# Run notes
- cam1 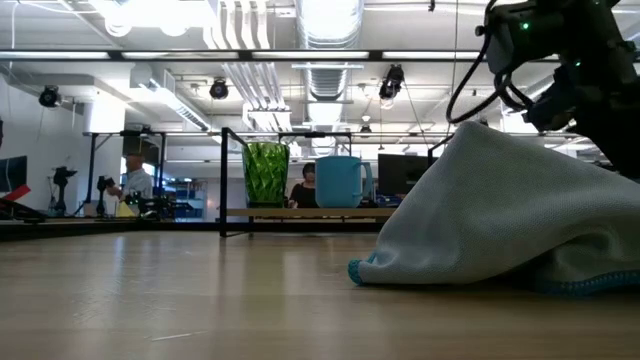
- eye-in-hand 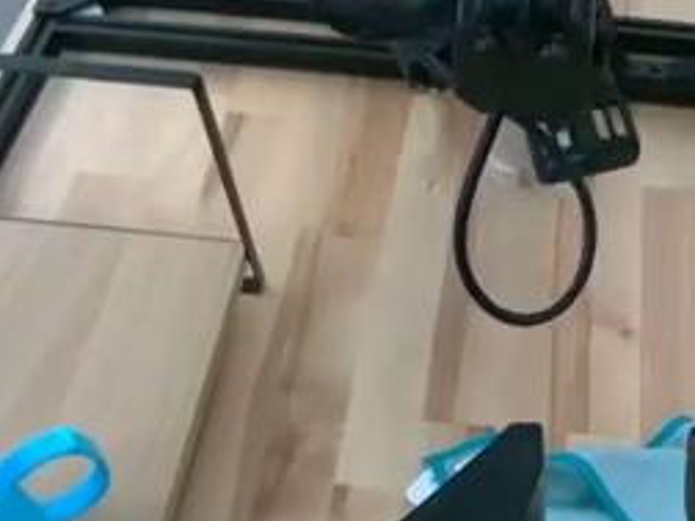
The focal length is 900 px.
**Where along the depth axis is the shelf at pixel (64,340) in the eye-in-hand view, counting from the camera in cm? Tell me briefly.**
I'd estimate 56.5 centimetres.

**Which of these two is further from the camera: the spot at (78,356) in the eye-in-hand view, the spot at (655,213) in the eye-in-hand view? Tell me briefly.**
That would be the spot at (655,213) in the eye-in-hand view.

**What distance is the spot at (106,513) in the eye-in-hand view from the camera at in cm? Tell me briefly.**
Roughly 49.6 centimetres.

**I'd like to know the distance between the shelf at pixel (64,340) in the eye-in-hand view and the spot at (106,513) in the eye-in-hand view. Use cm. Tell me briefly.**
Somewhere around 11.6 centimetres.

